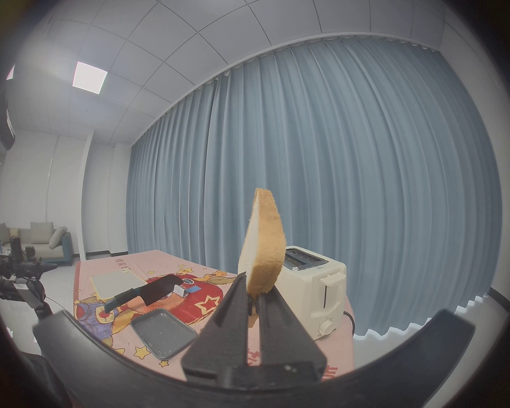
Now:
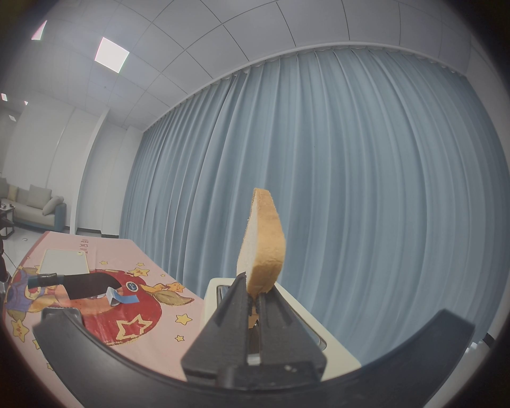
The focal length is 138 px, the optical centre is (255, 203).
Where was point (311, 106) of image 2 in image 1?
[294, 104]
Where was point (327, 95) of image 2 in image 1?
[307, 92]
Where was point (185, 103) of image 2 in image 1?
[171, 112]
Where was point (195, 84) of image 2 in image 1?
[178, 92]
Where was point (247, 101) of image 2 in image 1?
[234, 104]
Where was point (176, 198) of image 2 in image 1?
[184, 204]
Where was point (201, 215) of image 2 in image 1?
[213, 215]
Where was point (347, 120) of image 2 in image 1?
[327, 114]
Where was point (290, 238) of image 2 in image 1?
[295, 220]
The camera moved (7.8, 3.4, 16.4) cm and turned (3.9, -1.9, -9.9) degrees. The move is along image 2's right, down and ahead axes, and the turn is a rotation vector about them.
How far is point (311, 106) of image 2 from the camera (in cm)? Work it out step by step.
Match in image 1: (294, 104)
Lens distortion: too large to triangulate
Depth ≈ 85.9 cm
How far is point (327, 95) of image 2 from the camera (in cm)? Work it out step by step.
Match in image 1: (307, 92)
Lens distortion: too large to triangulate
Depth ≈ 76.6 cm
